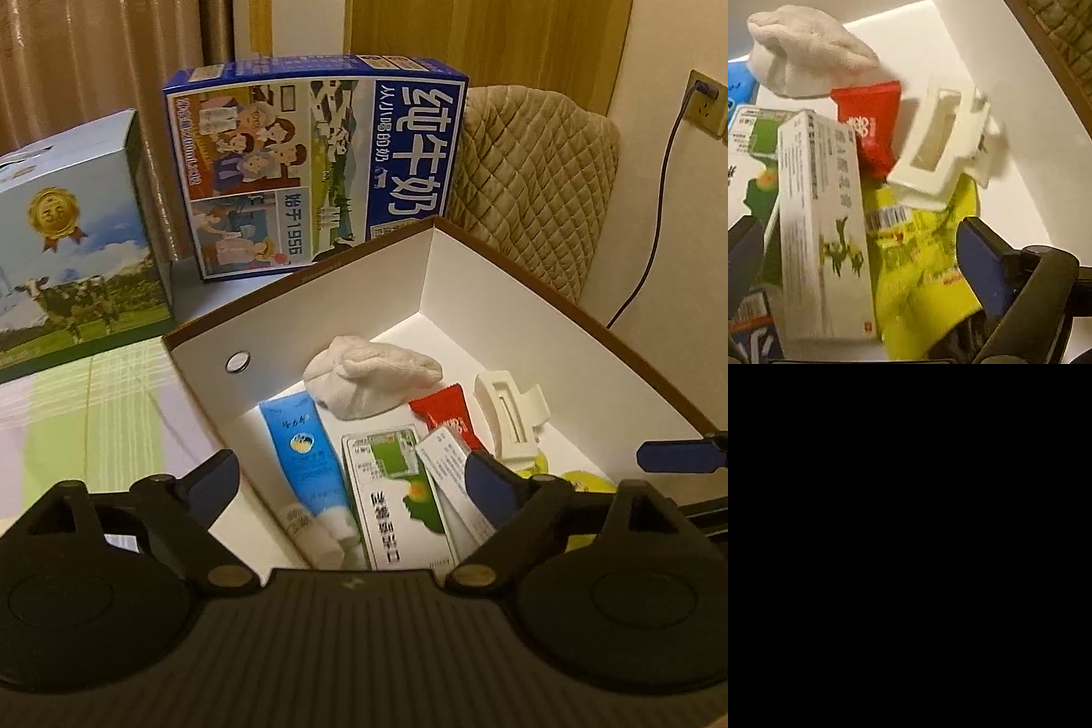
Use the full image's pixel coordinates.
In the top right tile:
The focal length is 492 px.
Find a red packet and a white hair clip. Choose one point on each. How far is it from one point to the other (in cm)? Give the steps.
Red packet: at (871, 125), depth ≈ 29.9 cm
White hair clip: at (942, 145), depth ≈ 28.2 cm
Offset in the image plane ≈ 4.2 cm
Depth offset = 29.9 − 28.2 = 1.7 cm
Straight-line distance = √(offset in the image plane² + depth offset²) = √(4.2² + 1.7²) = 4.5 cm
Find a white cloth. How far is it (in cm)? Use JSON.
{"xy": [806, 48], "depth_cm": 30.1}
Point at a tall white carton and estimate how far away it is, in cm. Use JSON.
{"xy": [822, 233], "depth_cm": 23.7}
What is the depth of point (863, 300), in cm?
23.5
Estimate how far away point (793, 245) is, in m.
0.238
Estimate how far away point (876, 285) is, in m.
0.250
